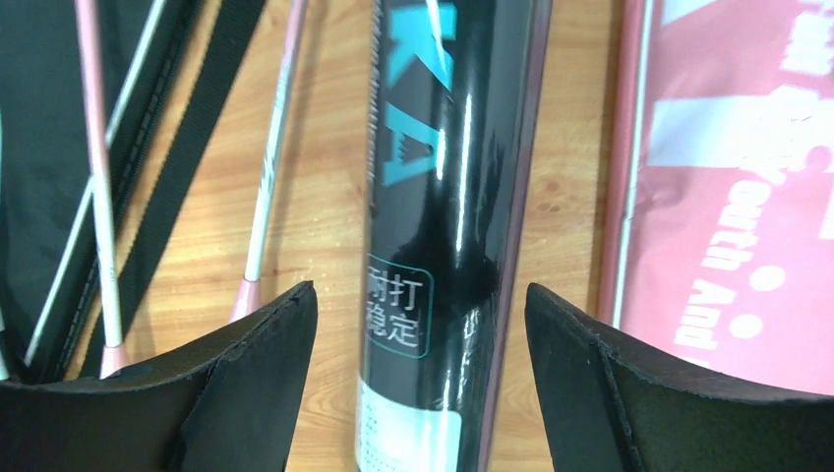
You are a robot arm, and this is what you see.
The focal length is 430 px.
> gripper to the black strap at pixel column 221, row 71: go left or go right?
left
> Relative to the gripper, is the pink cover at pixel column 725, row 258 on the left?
no
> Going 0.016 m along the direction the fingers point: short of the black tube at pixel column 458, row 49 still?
yes
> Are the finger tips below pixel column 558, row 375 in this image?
no
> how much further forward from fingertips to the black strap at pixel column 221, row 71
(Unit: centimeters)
12.2 cm
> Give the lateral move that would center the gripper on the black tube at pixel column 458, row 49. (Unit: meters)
0.010 m right
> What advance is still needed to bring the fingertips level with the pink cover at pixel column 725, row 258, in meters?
0.030 m
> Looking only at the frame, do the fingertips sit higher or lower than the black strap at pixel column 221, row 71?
lower
